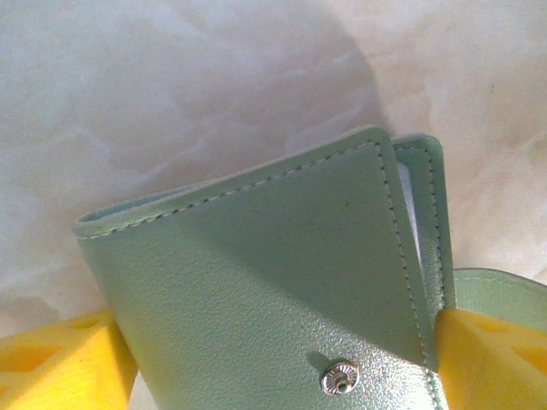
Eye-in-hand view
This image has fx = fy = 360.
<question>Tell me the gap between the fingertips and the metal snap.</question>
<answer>2.0 cm.</answer>
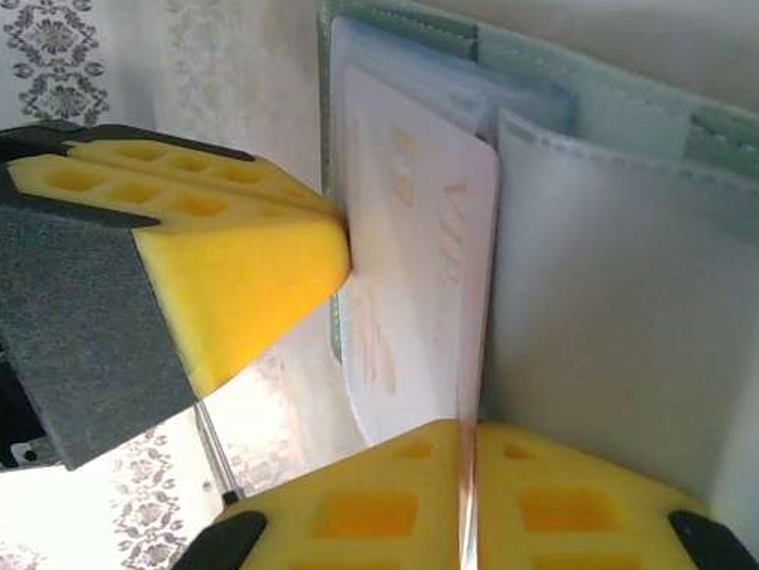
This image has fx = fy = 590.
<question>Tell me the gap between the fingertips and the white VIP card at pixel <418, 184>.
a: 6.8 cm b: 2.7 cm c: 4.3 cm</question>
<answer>c</answer>
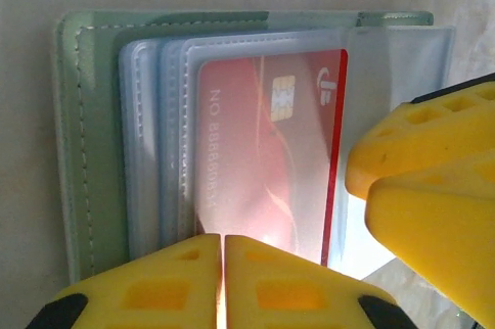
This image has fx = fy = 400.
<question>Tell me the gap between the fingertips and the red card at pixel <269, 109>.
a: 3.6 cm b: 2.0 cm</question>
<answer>a</answer>
